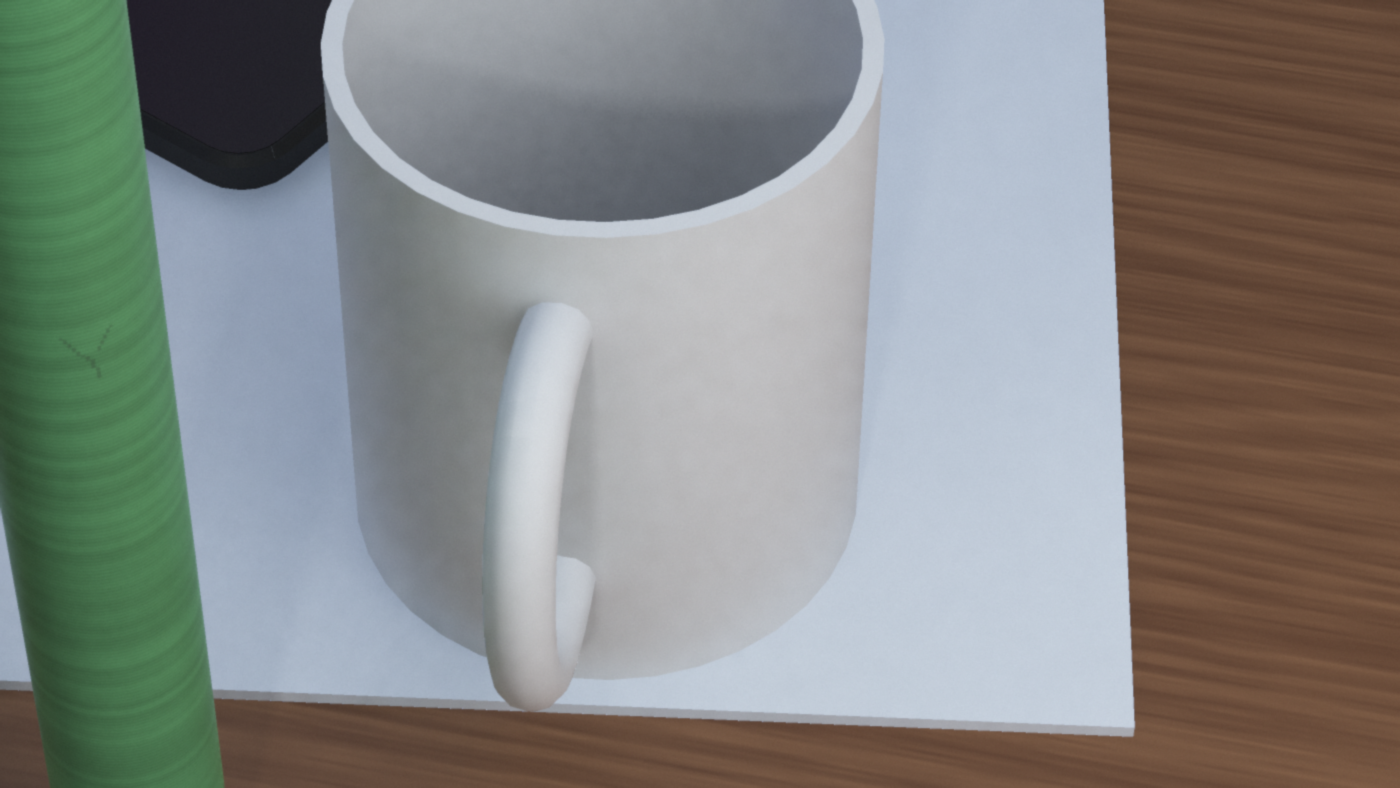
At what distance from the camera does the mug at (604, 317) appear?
About 53.2 cm

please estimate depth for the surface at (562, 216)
About 62.3 cm

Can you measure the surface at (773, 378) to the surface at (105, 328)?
About 11.8 cm

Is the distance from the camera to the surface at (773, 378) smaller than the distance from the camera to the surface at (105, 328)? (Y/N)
N

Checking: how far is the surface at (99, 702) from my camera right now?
About 51.7 cm

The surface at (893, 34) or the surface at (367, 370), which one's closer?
The surface at (367, 370)

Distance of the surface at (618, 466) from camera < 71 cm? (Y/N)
Y

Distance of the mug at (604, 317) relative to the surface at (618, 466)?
About 3.0 cm

